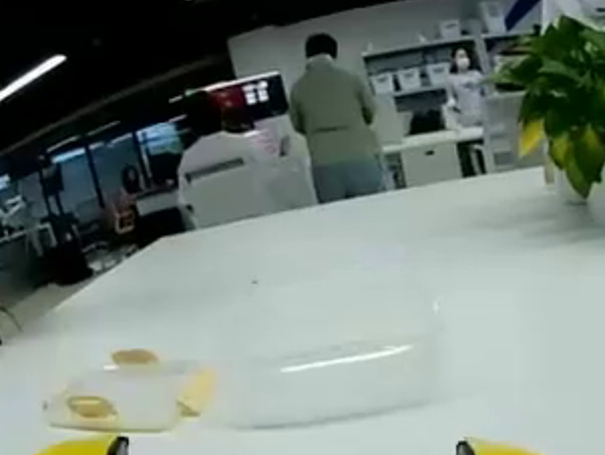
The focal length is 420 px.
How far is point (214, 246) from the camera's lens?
1.049m

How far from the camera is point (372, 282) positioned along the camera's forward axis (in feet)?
1.880

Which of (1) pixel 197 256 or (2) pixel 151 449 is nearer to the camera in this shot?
(2) pixel 151 449

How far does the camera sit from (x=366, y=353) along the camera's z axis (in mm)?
395

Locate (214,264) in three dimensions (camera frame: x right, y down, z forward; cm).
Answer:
(-18.4, 7.7, 86.9)

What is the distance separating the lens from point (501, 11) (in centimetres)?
485.1

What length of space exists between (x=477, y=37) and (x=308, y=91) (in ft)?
11.940

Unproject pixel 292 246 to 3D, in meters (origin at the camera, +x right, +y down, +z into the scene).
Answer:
(-0.020, 0.039, 0.865)

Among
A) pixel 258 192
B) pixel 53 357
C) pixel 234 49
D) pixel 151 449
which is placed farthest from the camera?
pixel 234 49

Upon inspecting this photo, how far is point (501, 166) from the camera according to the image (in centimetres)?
252.9

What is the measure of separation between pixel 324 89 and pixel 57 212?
3.810 metres

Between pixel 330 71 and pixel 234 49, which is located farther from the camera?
pixel 234 49

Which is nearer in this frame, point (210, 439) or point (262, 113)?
point (210, 439)

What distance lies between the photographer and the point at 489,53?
4.956m

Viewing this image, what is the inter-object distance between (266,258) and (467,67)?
4.799 m

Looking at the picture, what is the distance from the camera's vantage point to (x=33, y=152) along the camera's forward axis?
15.550 ft

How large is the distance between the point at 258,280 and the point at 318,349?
0.287 meters

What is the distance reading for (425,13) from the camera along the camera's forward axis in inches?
197.21

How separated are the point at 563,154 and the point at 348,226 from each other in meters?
0.502

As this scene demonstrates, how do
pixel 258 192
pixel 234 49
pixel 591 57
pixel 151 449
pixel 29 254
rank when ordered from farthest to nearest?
pixel 234 49
pixel 29 254
pixel 258 192
pixel 591 57
pixel 151 449

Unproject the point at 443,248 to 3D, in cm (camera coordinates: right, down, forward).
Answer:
(22.0, 3.1, 63.8)

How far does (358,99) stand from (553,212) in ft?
6.846

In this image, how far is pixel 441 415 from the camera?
0.279m
